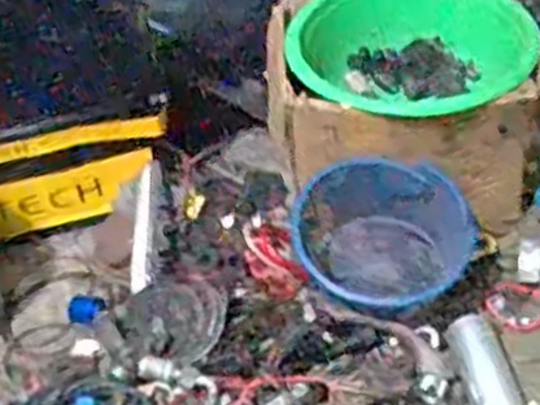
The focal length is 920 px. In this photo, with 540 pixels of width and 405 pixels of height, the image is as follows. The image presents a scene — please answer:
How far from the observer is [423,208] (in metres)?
1.026

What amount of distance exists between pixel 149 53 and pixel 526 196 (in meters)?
0.480

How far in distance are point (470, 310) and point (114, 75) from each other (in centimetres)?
47.7

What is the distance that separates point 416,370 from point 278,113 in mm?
375

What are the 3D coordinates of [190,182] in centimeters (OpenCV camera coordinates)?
(-9.1, -2.3, 109.9)

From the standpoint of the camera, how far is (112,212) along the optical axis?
113.6cm

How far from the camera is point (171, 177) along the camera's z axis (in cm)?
109.6

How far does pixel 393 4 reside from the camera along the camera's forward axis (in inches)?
43.27

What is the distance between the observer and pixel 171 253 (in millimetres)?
1064

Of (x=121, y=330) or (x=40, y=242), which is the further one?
(x=40, y=242)

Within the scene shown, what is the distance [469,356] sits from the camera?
3.042 feet

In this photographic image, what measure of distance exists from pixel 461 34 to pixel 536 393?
43.5 cm

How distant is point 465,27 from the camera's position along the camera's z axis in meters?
1.083

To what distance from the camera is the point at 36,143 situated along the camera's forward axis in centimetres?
108.6

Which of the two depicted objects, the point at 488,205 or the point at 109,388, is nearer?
the point at 109,388

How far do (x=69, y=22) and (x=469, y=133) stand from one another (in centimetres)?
45.2

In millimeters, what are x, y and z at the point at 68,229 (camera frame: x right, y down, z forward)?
(-240, 33, 1151)

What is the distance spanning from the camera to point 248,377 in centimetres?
93.3

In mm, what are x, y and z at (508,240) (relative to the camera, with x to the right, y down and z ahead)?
(280, 45, 1065)

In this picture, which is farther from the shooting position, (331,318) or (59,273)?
(59,273)

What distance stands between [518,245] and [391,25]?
0.997 feet
